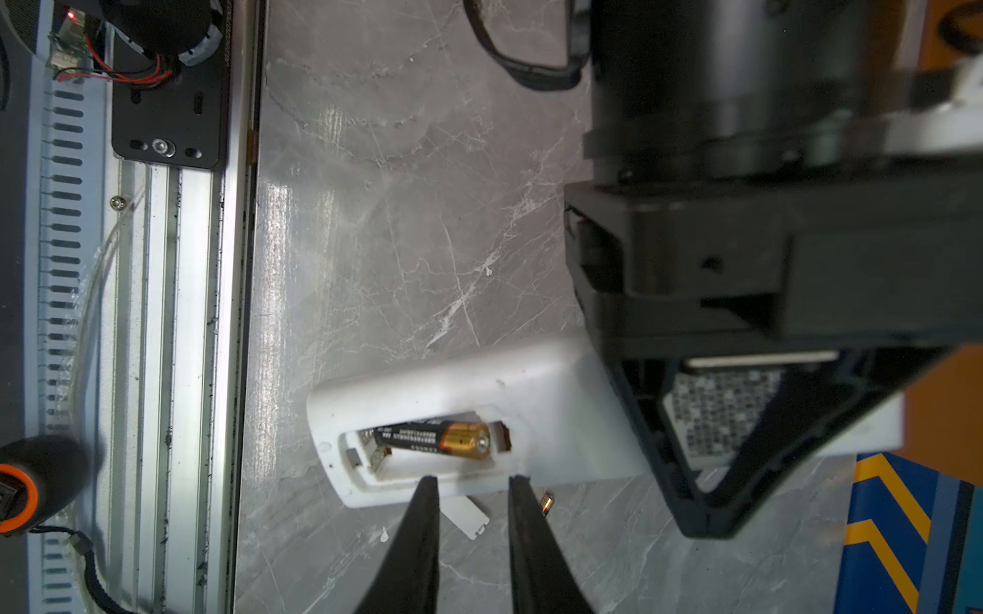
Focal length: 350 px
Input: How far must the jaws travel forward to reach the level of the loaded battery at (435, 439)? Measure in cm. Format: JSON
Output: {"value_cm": 1.9}
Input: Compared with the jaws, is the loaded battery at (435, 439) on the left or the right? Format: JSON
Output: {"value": "left"}
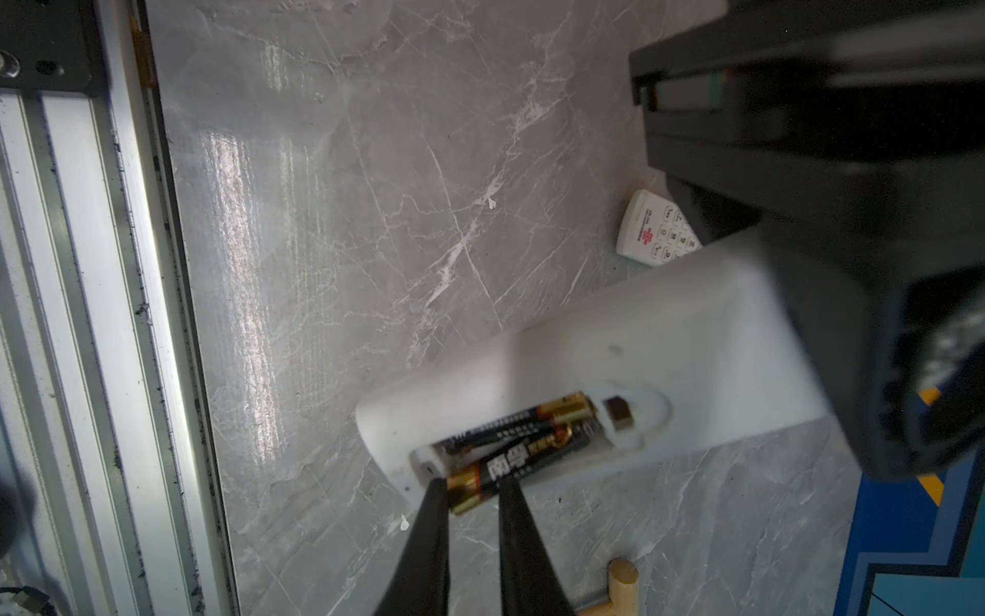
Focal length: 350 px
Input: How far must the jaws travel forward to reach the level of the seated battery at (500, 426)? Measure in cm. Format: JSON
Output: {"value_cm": 0.6}
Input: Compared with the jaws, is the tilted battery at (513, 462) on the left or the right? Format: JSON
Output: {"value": "right"}
